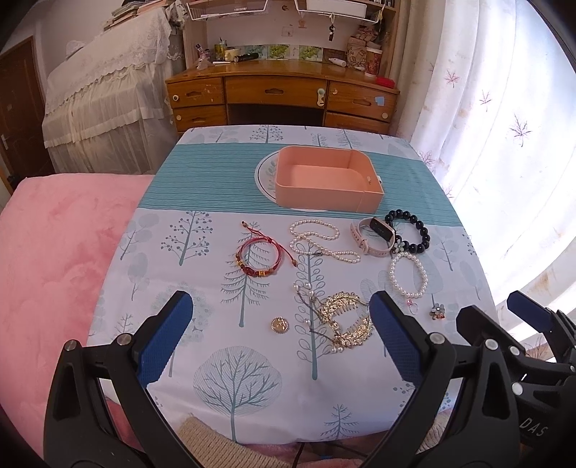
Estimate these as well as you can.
Is the table at (216, 180) more remote from the camera than the pink watch at (372, 239)? Write 1 for yes and 0 for no.
1

Under 50 inches from the camera, the wooden desk at (281, 93)? Write 1 for yes and 0 for no.
1

Which has the larger depth value, the gold coin pendant at (279, 325) or the spot at (155, 127)?
The spot at (155, 127)

